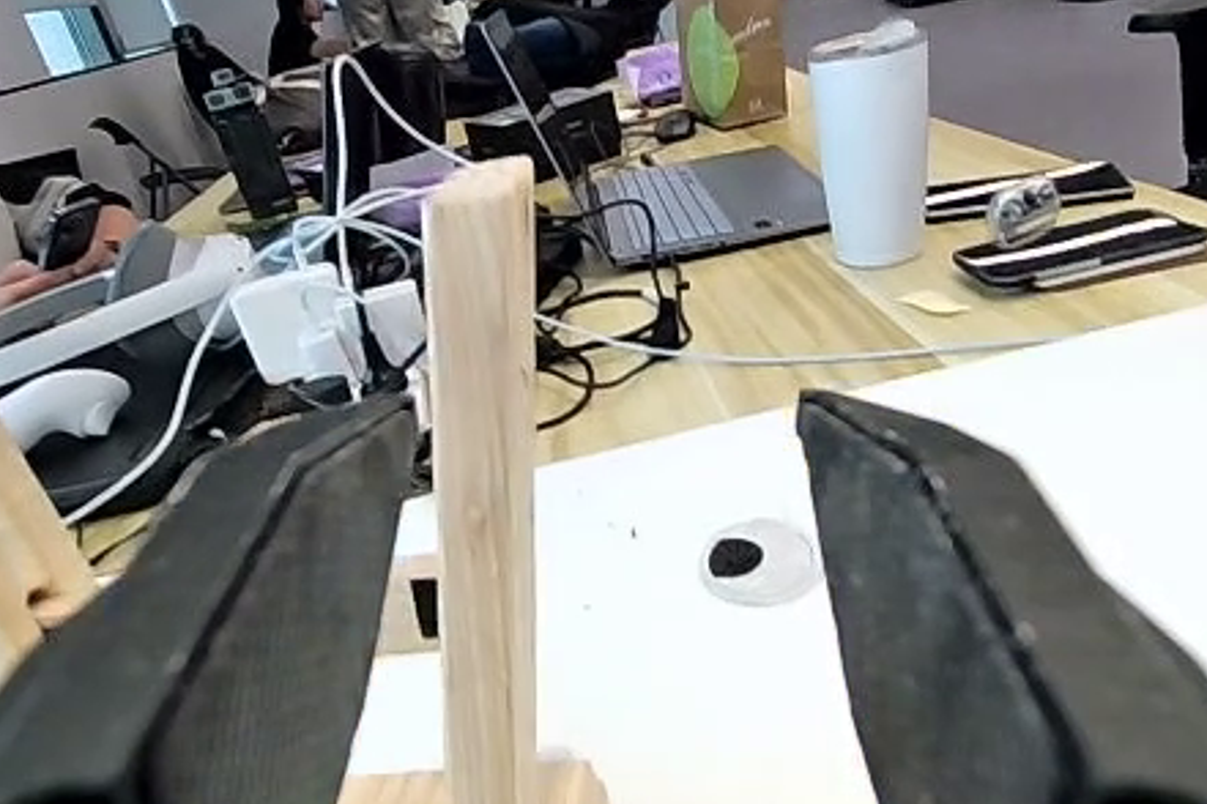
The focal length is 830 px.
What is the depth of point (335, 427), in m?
0.085
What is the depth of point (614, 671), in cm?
34.6
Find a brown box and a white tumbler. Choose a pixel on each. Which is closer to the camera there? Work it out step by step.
Brown box: pixel (732, 15), depth ≈ 120.1 cm
White tumbler: pixel (868, 140), depth ≈ 62.2 cm
Comparison: 62.2 < 120.1
Answer: white tumbler
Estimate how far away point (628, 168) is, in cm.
114.7
